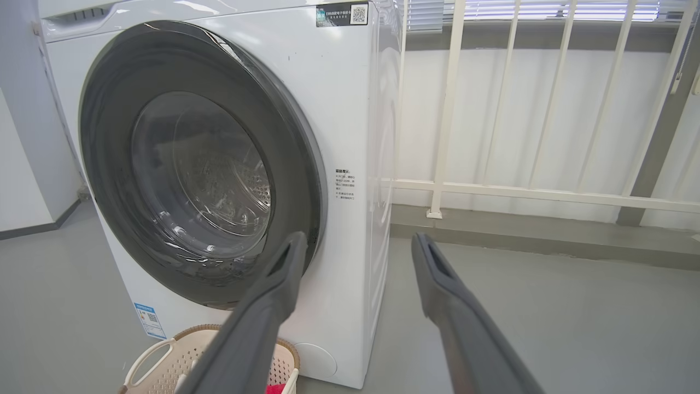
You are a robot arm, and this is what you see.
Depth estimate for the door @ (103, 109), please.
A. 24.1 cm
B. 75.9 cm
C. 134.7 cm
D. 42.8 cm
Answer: D
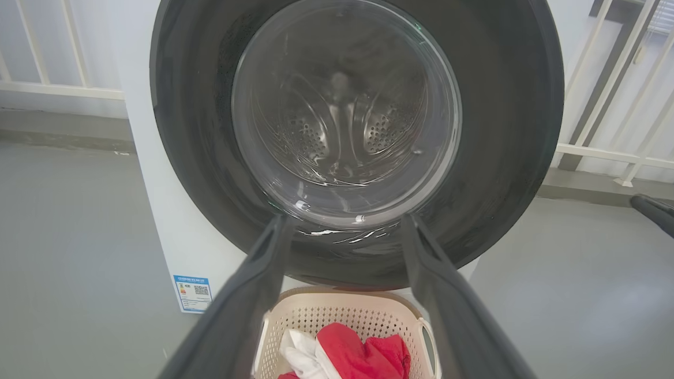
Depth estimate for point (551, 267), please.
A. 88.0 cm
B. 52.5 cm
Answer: A
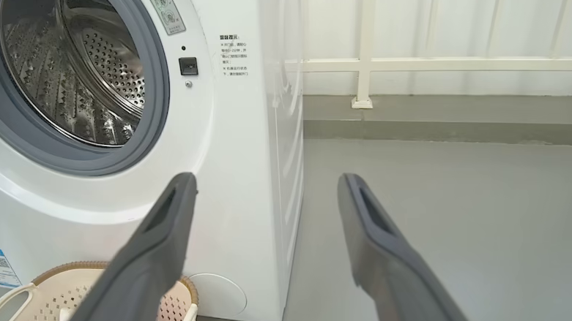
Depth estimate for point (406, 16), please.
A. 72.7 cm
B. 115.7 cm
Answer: B
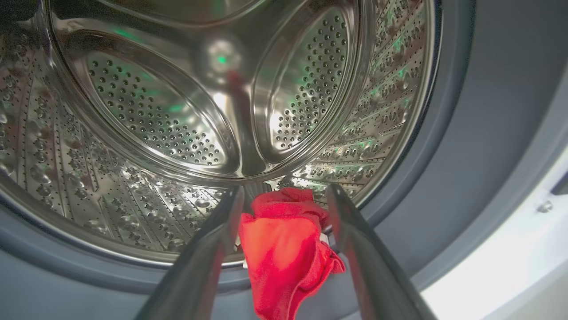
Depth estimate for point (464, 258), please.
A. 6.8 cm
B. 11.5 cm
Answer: B
